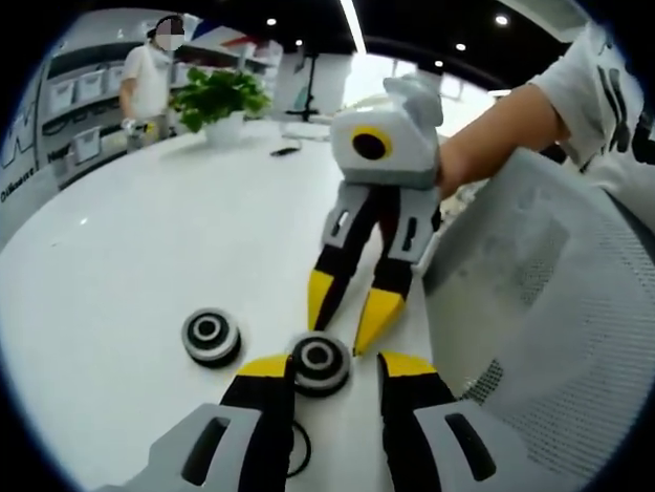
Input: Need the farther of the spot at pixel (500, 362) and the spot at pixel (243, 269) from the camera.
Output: The spot at pixel (243, 269).
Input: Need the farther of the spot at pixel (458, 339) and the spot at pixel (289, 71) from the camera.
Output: The spot at pixel (289, 71).
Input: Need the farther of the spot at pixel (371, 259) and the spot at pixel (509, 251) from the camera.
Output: The spot at pixel (371, 259).
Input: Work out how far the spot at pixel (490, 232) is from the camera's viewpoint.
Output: 0.188 meters.
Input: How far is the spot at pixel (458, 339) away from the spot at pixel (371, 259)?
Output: 0.129 meters.
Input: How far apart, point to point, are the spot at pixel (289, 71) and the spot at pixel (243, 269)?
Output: 4.740 meters.
